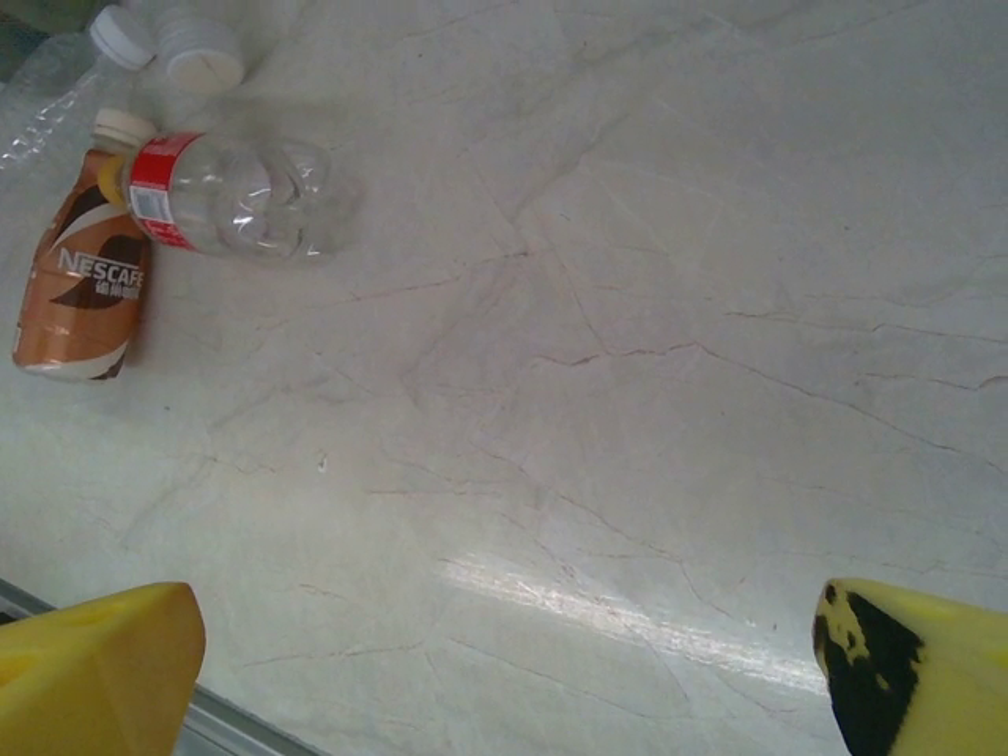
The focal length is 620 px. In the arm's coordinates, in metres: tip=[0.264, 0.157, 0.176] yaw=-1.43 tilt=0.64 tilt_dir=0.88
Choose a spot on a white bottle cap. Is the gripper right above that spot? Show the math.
White bottle cap: pixel (117, 30)
Going straight down, the gripper lands at: (698, 467)
Offset right in the image ≈ -0.321 m
Offset up in the image ≈ 0.244 m
Image right, in the arm's axes = (cos(yaw), sin(yaw)) = (cos(-1.43), sin(-1.43)) = (0.140, -0.990)
Image up, in the arm's axes = (-sin(yaw), cos(yaw)) = (0.990, 0.140)
Move = offset right × image right + offset up × image up = -0.321 × (0.140, -0.990) + 0.244 × (0.990, 0.140) = (0.197, 0.352) m
Target = tip + move = (0.264, 0.157) + (0.197, 0.352) = (0.461, 0.509) m
Length of the move = √(0.197² + 0.352²) = 0.403 m
Lined up (within 0.02 m)? 0.403 ≥ 0.02, so no
